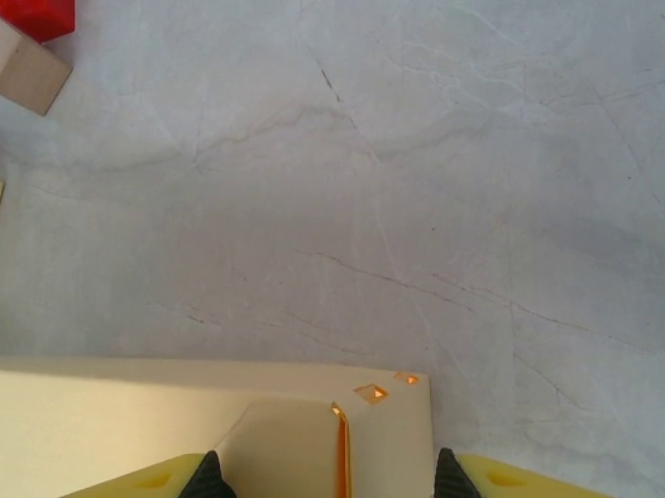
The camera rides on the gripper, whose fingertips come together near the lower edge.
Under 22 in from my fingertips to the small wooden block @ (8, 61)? Yes
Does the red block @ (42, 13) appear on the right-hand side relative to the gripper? No
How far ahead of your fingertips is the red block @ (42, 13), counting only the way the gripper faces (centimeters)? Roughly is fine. 21 cm
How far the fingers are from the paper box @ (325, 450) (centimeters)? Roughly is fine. 1 cm
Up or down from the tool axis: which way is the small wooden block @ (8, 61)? Up
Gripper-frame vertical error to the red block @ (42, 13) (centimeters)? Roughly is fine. Up: 9 cm
